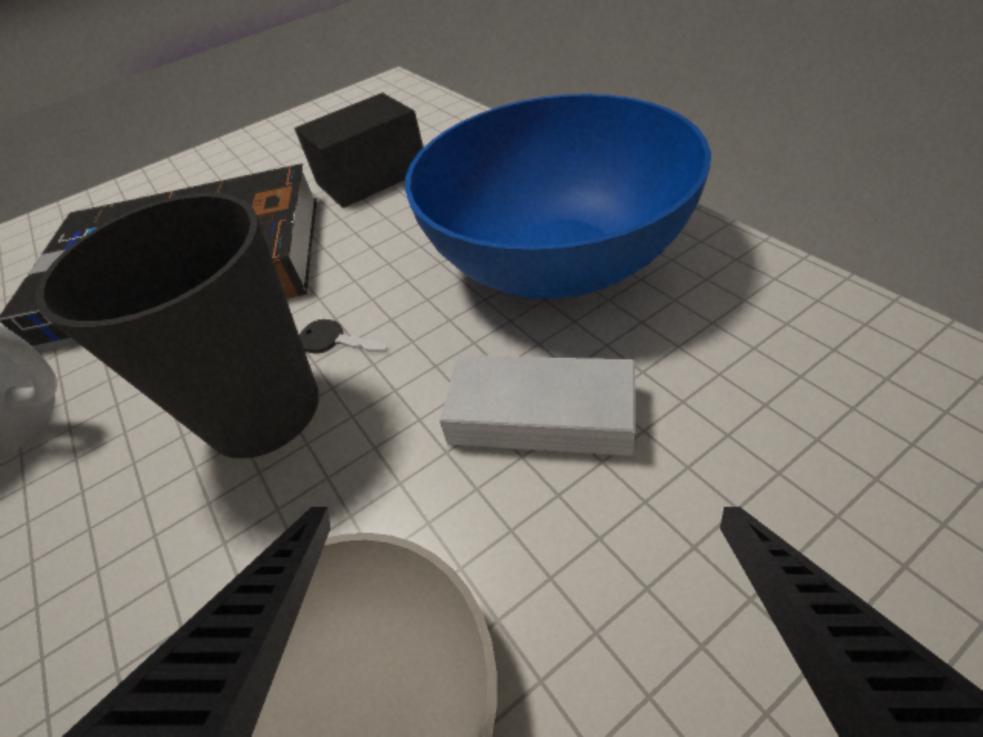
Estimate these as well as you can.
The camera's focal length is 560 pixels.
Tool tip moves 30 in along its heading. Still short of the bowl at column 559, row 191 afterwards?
nope
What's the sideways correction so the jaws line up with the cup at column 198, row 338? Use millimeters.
118 mm to the left
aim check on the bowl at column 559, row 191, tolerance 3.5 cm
nope
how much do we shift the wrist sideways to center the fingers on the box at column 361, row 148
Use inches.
4 in to the left
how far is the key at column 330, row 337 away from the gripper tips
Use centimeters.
22 cm
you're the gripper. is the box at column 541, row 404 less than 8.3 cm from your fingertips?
nope
